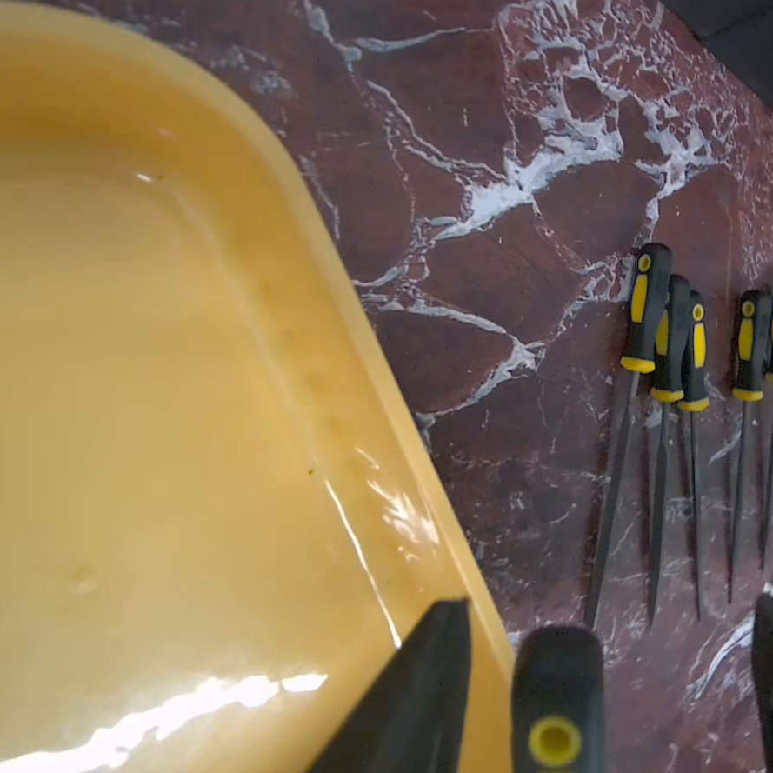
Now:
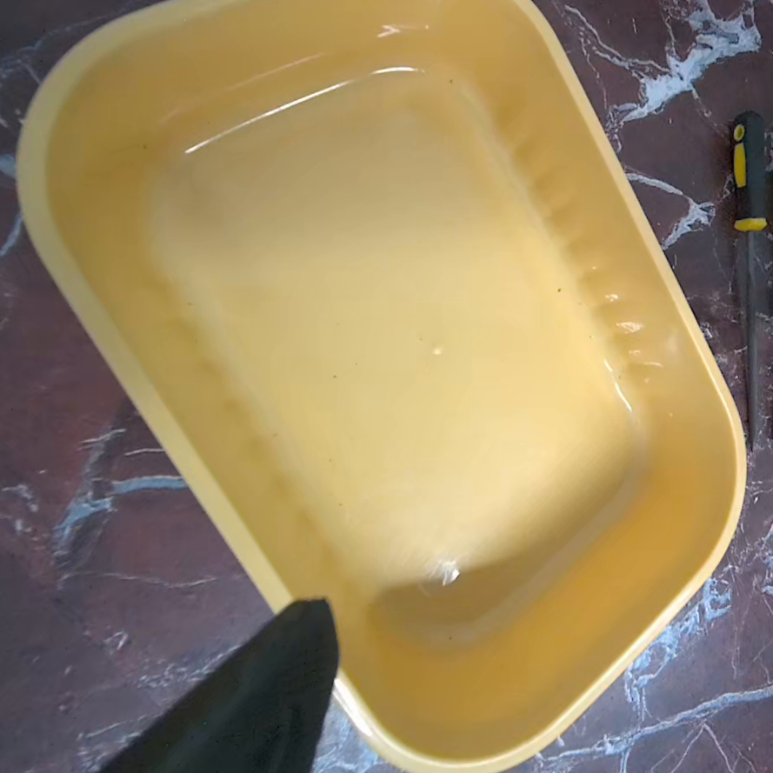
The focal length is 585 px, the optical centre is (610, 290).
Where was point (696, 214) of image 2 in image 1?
[520, 357]
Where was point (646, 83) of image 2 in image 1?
[473, 192]
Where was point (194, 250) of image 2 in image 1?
out of view
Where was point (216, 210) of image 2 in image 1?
out of view
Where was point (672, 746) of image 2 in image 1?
out of view
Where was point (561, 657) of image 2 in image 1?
out of view
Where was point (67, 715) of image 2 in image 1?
out of view
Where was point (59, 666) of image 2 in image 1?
out of view
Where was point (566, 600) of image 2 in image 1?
out of view
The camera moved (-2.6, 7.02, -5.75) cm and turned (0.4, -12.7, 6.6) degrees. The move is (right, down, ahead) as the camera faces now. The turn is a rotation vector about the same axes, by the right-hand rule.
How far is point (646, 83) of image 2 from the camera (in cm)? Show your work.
In image 1: (473, 192)
Lens distortion: small, but non-square pixels can throw off triangulation
Depth ≈ 31.3 cm
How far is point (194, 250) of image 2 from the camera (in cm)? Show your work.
In image 1: out of view, so can't triangulate
Depth ≈ 21.4 cm
